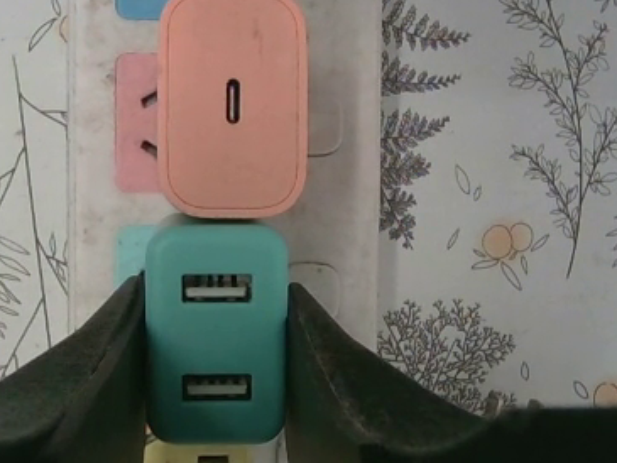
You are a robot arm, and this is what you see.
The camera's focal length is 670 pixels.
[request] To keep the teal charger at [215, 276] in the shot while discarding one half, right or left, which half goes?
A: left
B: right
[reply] B
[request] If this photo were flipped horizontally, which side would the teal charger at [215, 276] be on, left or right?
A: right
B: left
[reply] A
